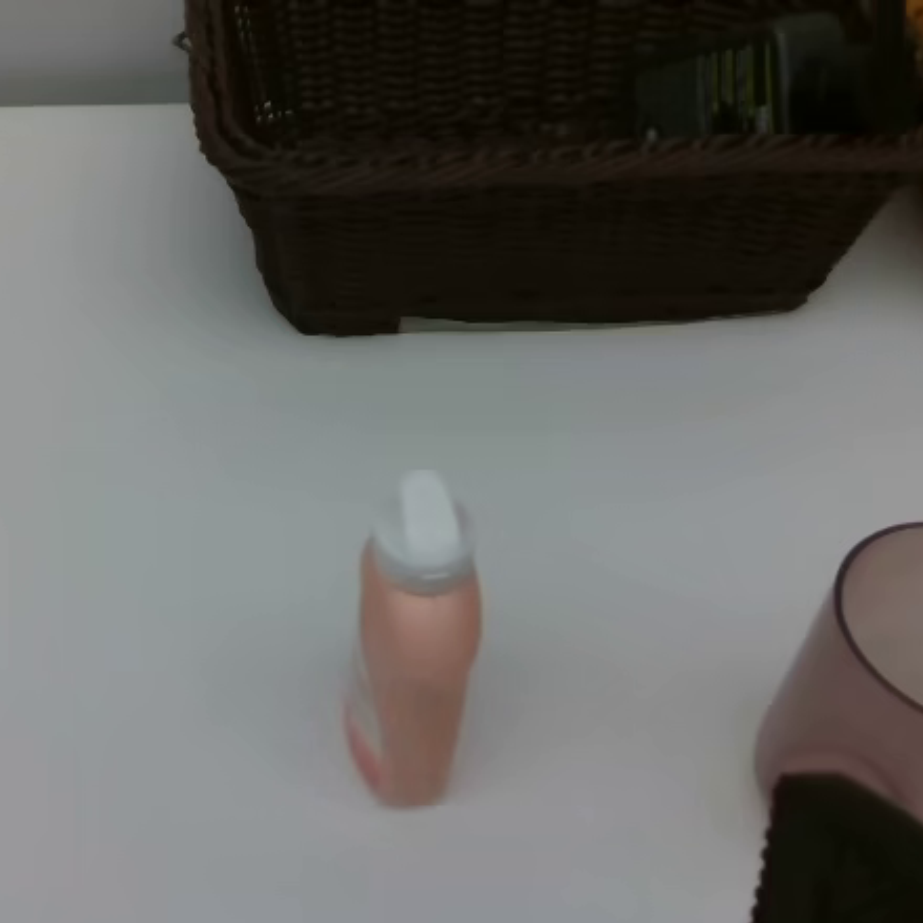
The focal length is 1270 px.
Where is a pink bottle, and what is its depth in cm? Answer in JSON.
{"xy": [416, 651], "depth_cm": 34.2}
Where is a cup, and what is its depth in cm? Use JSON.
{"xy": [892, 651], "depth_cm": 37.6}
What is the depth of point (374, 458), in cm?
49.7
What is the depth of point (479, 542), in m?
0.472
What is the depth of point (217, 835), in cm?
39.5
